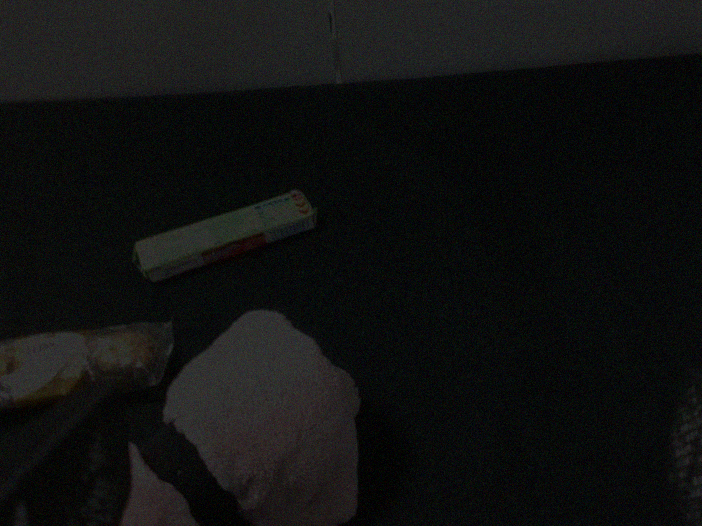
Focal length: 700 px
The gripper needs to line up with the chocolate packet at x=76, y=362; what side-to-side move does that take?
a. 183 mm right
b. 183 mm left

b. 183 mm left

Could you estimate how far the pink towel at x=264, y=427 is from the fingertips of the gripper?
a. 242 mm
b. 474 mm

a. 242 mm

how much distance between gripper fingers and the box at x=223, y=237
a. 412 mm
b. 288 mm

a. 412 mm

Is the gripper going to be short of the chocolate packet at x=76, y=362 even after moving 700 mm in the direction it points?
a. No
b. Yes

a. No

